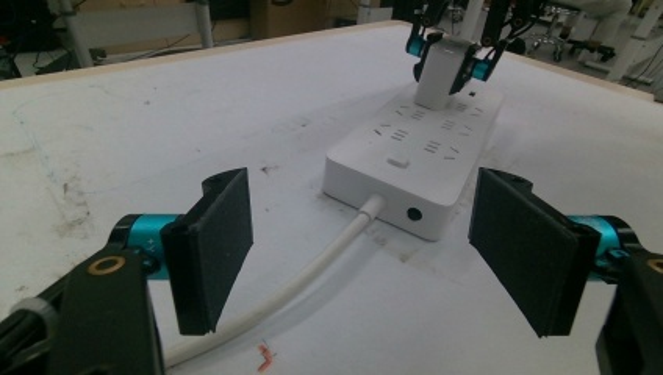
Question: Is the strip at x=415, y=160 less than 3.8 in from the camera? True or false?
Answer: False.

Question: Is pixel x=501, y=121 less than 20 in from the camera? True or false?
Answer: True.

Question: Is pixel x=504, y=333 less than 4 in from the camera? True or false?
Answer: False.

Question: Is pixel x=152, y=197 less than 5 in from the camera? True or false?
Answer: False.

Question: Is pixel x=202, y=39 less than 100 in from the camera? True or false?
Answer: True.

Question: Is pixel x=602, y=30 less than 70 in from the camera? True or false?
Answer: False.

